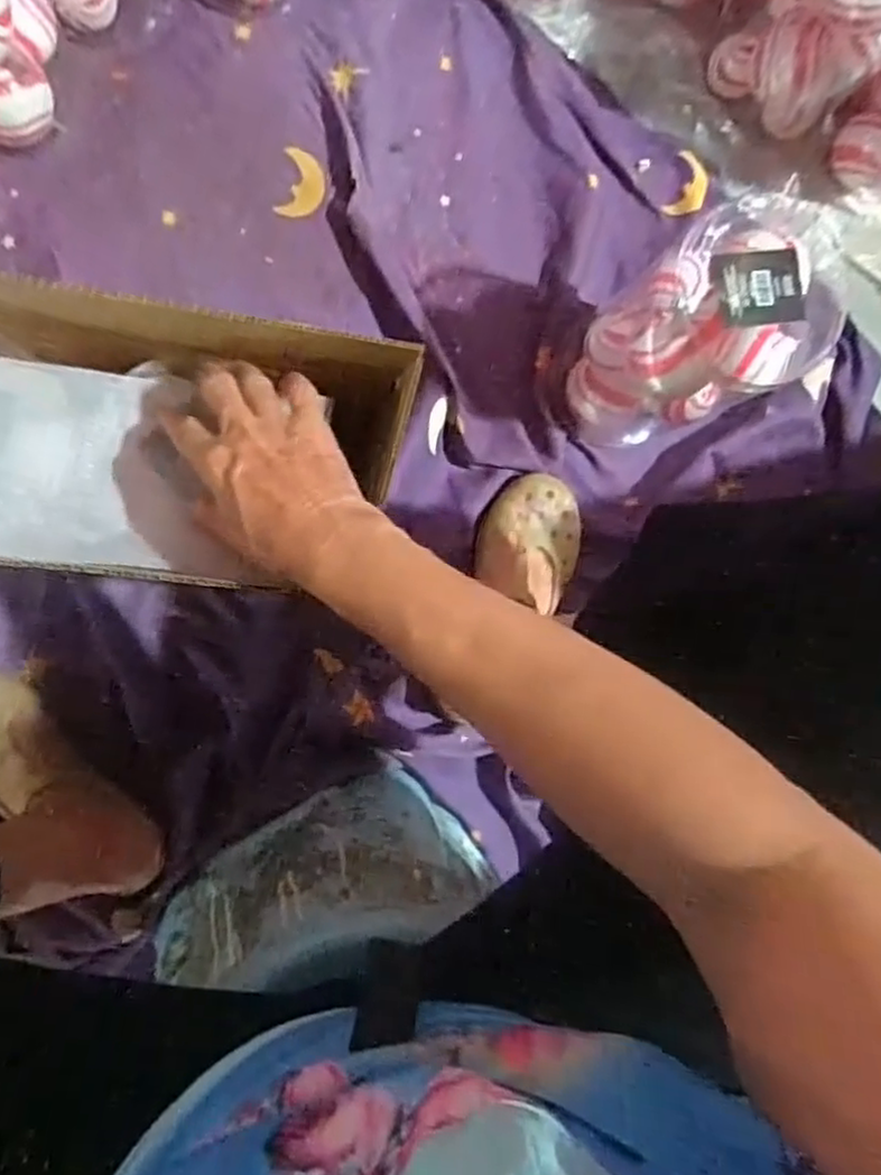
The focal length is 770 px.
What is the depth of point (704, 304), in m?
0.560
